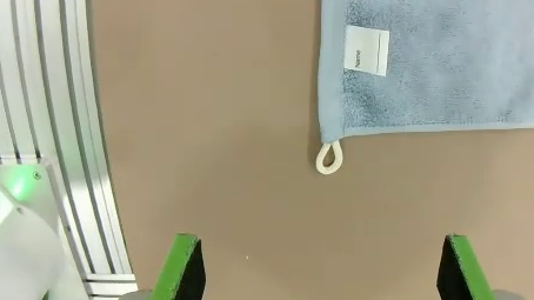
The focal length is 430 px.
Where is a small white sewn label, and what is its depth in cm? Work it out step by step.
Pixel: (366, 47)
Opposite edges: (345, 48), (387, 52)
Apparent size = √((387 − 345)² + (52 − 48)²) = 42 px
Real size ≈ 3.0 cm
Distance = focal length × real size / apparent size = 430 × 3.0 / 42 = 30.7 cm
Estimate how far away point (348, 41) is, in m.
0.29
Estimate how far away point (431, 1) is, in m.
0.29
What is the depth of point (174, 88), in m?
0.29
